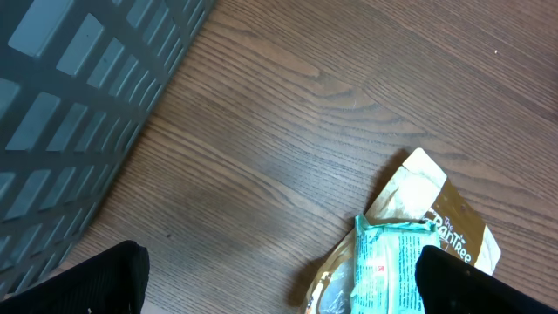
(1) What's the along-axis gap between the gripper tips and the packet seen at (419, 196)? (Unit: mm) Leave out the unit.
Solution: 153
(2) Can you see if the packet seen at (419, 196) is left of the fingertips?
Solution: No.
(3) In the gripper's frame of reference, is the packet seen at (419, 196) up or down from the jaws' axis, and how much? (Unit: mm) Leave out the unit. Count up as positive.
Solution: -78
